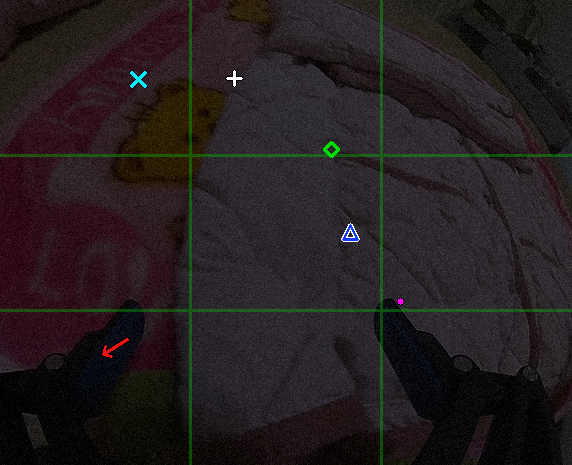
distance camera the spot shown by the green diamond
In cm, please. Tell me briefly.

19.3 cm, roughly.

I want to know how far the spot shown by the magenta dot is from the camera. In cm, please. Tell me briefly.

It's 14.4 cm away.

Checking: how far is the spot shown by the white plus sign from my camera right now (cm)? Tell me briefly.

I'd estimate 28.2 cm.

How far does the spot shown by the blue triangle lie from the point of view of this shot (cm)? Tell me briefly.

15.8 cm or so.

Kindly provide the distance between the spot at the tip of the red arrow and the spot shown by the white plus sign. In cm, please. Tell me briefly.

Roughly 30.0 cm in a straight line.

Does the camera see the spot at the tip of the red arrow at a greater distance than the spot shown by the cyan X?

nope

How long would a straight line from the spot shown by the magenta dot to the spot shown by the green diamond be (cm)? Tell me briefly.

Around 11.2 cm.

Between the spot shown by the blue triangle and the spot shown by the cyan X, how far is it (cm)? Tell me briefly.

26.6 cm

